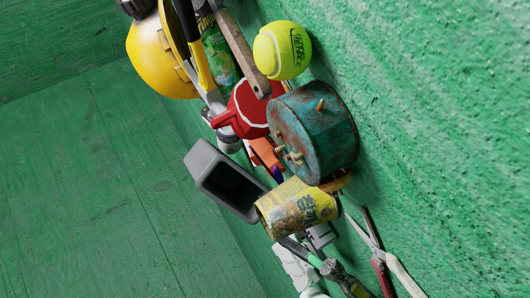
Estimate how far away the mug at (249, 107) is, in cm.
56.6
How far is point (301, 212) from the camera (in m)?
0.545
